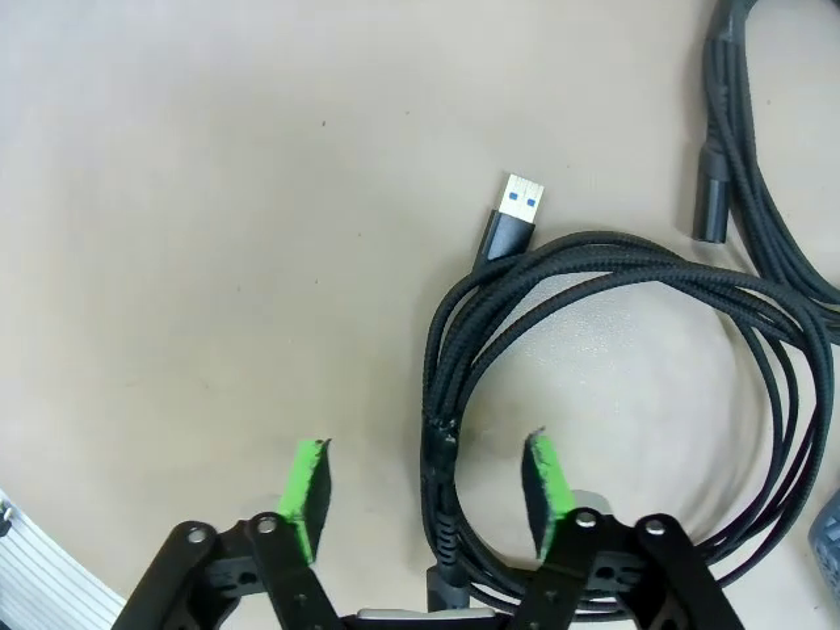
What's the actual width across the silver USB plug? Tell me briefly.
Looks like 0.4 inches.
